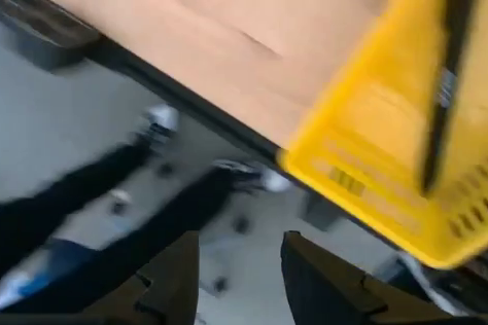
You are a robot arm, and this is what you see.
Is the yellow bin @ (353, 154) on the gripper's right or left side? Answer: Right
